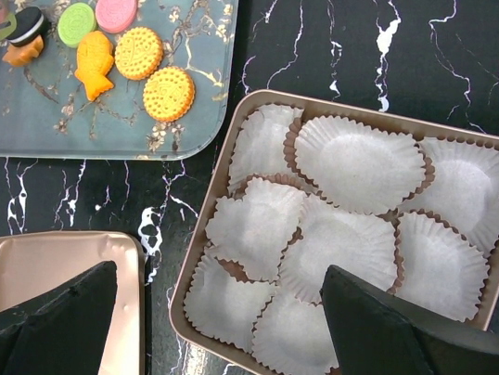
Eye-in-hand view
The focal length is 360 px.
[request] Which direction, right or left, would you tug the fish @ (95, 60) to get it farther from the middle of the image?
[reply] left
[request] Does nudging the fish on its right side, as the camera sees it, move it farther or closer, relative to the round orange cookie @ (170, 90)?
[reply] farther
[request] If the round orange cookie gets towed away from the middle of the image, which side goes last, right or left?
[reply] right
